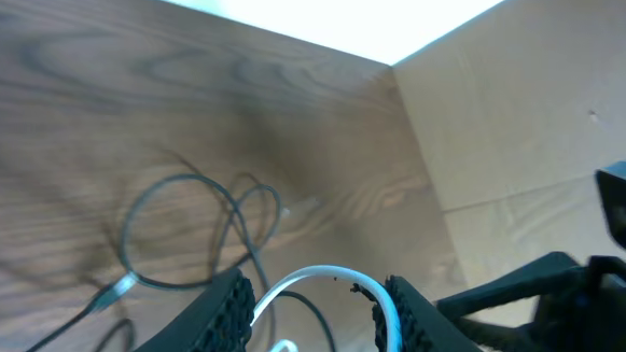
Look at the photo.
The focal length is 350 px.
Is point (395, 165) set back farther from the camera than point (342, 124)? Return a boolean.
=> True
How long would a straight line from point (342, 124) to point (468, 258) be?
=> Around 491 mm
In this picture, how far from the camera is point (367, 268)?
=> Around 598 mm
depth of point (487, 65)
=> Around 793 mm
